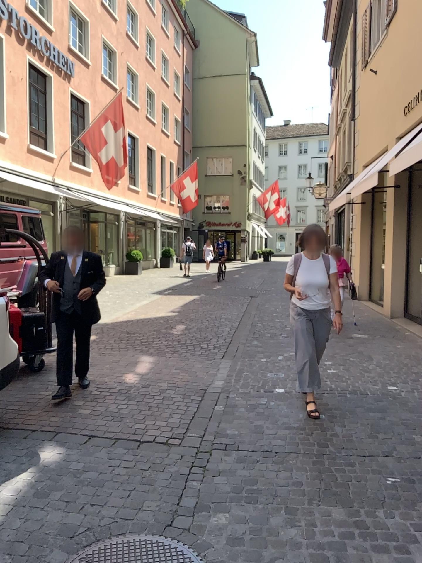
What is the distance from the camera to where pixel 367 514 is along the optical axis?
105 inches

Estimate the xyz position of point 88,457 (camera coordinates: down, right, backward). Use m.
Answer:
(1.26, -0.88, -3.33)

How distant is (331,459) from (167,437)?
4.14 ft

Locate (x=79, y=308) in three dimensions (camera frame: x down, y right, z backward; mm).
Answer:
(277, -1313, -4652)

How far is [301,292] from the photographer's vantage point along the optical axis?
4410mm

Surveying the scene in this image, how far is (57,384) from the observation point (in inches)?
181

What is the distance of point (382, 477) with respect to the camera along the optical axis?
307 cm

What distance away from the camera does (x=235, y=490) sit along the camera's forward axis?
2949 millimetres

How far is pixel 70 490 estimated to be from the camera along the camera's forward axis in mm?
2896

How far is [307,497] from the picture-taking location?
9.36 ft

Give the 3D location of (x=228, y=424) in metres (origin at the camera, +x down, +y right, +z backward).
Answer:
(1.23, 0.14, -4.00)

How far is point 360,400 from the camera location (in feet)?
14.8

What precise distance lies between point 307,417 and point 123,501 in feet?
6.23

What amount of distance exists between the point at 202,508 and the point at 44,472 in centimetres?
111

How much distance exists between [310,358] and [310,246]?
1066 mm

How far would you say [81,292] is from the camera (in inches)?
182
